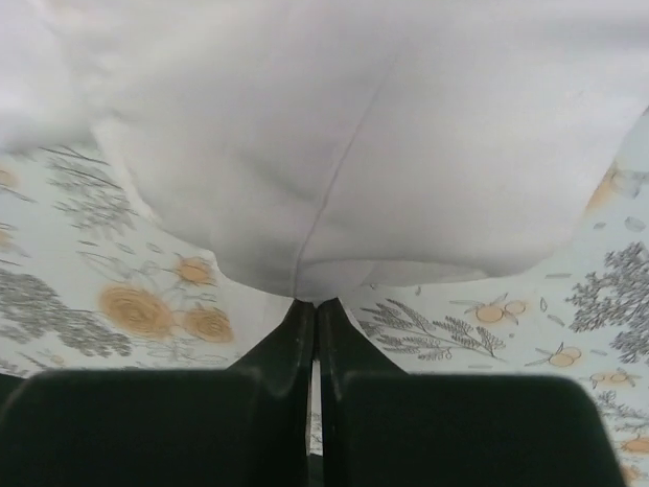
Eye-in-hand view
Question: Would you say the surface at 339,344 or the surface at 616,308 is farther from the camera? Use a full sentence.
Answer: Out of the surface at 339,344 and the surface at 616,308, the one further from the camera is the surface at 616,308.

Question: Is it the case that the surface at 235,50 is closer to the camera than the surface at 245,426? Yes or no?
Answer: no

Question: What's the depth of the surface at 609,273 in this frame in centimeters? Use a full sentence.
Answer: The camera sees the surface at 609,273 at a depth of 15.9 centimetres.

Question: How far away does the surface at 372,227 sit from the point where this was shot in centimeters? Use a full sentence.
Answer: The range from the camera to the surface at 372,227 is 14.7 centimetres.

